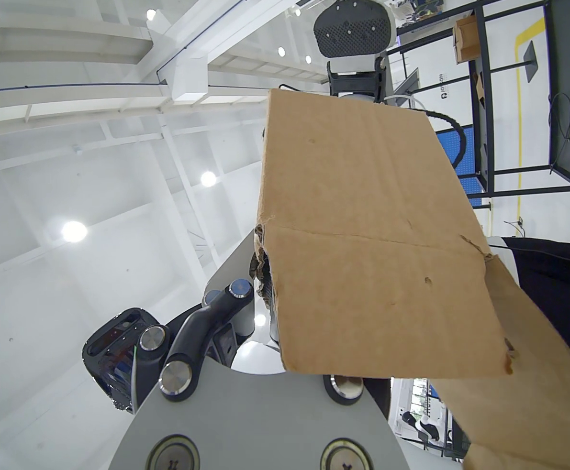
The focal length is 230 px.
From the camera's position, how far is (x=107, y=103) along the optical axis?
2.250 m

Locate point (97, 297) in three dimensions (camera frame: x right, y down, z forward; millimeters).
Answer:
(-2216, 739, 2570)

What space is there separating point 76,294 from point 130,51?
2949mm

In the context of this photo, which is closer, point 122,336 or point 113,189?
point 122,336

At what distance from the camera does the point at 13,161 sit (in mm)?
1938

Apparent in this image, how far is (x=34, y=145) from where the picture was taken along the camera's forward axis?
2.064m

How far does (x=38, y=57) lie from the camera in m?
1.903

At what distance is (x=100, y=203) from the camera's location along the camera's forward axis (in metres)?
2.534

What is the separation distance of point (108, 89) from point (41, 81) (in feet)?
2.326

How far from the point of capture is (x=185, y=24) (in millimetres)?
2252

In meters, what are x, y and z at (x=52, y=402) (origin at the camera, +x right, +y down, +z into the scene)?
(-2.613, 1.913, 2.323)

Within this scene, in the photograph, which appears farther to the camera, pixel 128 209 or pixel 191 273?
pixel 191 273

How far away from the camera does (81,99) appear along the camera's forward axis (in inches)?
78.49

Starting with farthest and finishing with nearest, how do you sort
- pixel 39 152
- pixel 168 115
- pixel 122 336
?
pixel 168 115 → pixel 39 152 → pixel 122 336

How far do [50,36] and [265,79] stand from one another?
131.53 inches

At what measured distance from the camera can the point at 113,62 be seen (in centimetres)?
247.6

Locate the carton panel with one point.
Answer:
[369,244]

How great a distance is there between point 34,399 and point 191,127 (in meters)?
3.781
